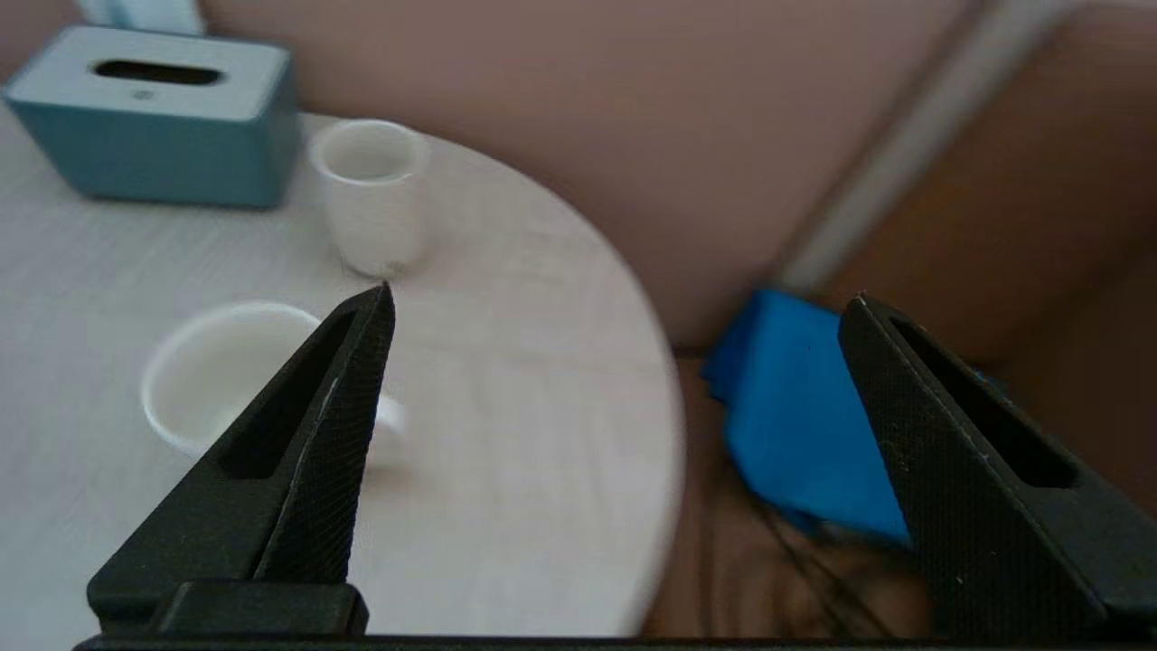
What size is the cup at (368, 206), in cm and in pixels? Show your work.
Actual span ≈ 11.4 cm
Endpoints: (368, 119), (368, 275)
Span in pixels = 275 − 119 = 156 px
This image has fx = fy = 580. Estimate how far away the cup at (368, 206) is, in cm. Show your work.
Distance from the camera = focal length × actual span / span in pixels = 580 × 11.4 / 156 = 42.4 cm
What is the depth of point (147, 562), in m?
0.063
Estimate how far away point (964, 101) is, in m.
0.530
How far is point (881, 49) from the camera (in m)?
0.525
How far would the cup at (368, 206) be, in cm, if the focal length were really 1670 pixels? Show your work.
Distance from the camera = focal length × actual span / span in pixels = 1670 × 11.4 / 156 = 122.0 cm
